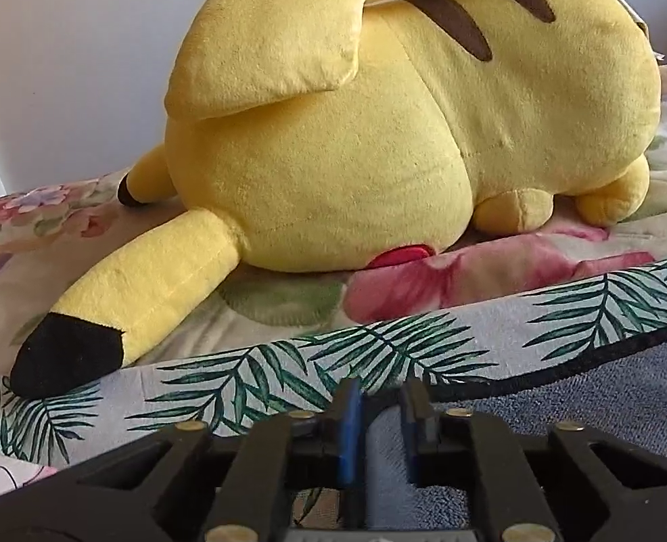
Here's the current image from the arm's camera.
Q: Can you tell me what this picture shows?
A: A large yellow plush toy with black-tipped ears lies face down on floral and leaf-patterned fabric, with a black robotic gripper in the foreground.
Q: Are the camera and the big yellow plush toy at [412, 110] separated by more than 10 cm?
A: Yep
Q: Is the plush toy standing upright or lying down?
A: The plush toy is lying down.
Q: For this image, determine the depth of the spot at [507, 442]. Give it in centimeters.
A: Roughly 8.5 cm
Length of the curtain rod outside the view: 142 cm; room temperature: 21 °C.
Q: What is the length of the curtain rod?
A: 142 cm
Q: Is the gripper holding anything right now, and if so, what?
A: It doesn't appear to be holding anything.
